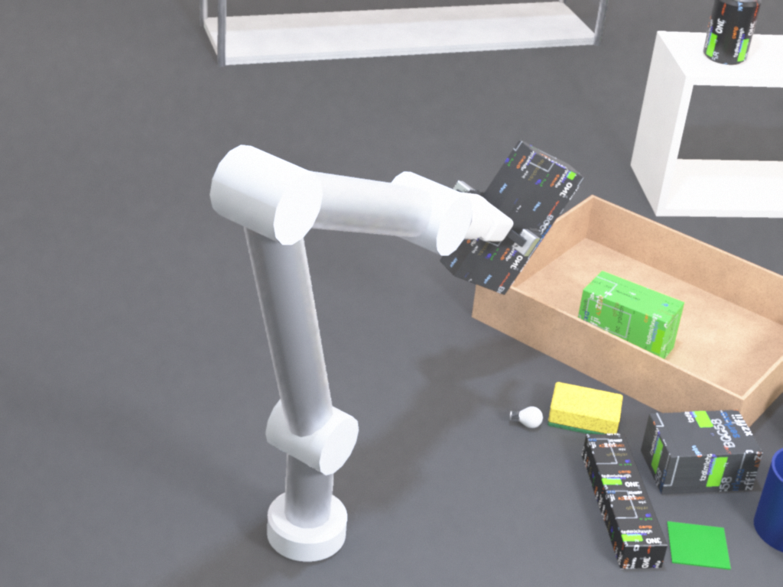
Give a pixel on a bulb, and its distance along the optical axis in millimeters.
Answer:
(527, 416), 1675 millimeters

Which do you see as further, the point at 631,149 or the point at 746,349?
the point at 631,149

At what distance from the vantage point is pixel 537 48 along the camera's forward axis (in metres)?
2.669

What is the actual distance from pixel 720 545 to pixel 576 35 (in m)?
1.412

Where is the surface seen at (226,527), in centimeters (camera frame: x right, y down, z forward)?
(-18.4, 26.1, 150.4)

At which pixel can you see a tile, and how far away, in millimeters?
[698, 545], 1536 millimeters

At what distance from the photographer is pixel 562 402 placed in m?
1.688

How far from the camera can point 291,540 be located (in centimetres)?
145.2

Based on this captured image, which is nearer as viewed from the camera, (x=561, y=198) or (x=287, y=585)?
(x=287, y=585)

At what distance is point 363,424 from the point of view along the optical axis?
5.480 ft

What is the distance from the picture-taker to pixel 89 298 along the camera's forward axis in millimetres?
1848

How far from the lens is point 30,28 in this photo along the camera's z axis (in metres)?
2.562

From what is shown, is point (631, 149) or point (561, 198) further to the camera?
point (631, 149)

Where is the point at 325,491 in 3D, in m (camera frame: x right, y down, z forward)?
(-0.071, 0.211, 1.442)

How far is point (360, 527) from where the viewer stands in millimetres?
1521

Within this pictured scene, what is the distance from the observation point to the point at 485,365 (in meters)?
1.790

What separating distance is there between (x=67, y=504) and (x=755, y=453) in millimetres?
797

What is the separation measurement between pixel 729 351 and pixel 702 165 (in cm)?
52.5

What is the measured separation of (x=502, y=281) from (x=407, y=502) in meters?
0.302
